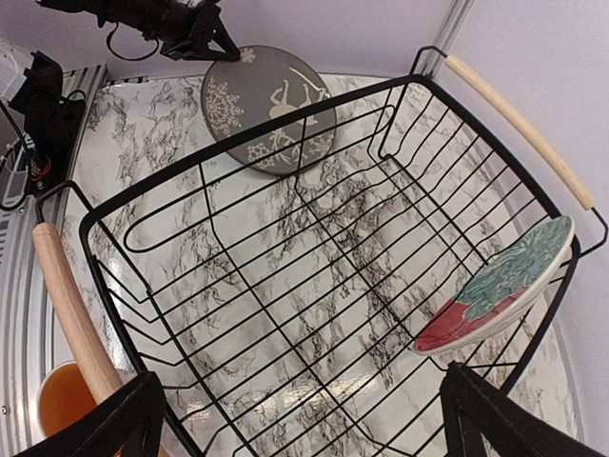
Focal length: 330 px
Input: Report the depth value at the rack floor at pixel (308, 429).
Output: ~30.0 centimetres
Input: For point (552, 145) and point (548, 383), how much farther from the camera is the first?
Output: ~6.5 centimetres
Input: Depth estimate for point (483, 351), please.
Output: ~37.1 centimetres
Input: Estimate how far from the lens point (480, 128) is.
Output: ~34.9 centimetres
